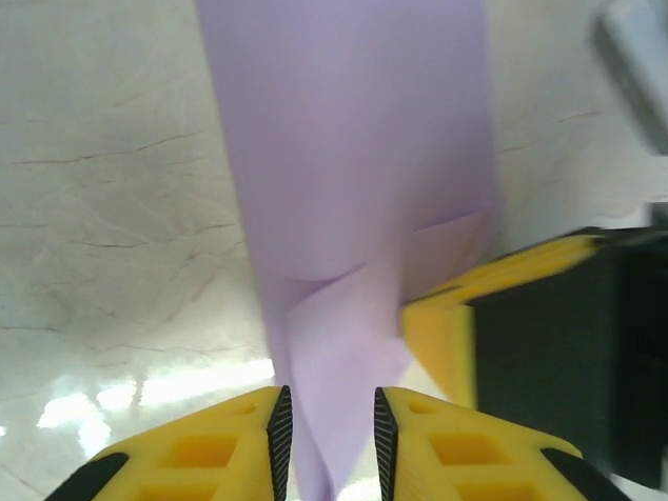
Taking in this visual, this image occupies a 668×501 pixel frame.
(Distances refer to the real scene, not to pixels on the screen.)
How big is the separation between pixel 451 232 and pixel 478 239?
0.014 meters

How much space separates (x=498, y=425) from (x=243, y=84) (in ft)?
0.337

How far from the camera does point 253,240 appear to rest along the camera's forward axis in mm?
123

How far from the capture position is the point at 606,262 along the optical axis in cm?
9.6

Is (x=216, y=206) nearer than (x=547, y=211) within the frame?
Yes

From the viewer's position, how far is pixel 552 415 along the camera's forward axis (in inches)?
4.19

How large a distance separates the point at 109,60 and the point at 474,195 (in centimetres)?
12.5

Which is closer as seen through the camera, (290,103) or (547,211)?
(290,103)

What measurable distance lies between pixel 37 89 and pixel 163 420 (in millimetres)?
94

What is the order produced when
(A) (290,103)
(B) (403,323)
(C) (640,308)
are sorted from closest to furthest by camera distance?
1. (C) (640,308)
2. (A) (290,103)
3. (B) (403,323)

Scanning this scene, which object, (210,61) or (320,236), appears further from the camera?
(320,236)

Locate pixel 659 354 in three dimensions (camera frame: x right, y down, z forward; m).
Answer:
(0.078, 0.025, 0.099)

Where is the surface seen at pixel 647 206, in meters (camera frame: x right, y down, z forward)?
(0.155, -0.022, 0.204)

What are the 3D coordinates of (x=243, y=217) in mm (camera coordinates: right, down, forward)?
(-26, -10, 121)

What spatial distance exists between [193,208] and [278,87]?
4.2cm

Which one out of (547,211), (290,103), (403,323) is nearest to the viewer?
(290,103)

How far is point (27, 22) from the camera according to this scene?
9.2 cm

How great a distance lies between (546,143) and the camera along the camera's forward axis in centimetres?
16.7

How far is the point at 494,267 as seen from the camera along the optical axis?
147 mm

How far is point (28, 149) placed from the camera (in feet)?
0.316

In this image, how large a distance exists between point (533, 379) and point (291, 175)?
87 millimetres

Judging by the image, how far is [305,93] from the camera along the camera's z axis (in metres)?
0.122

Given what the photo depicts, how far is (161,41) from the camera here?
0.104 m
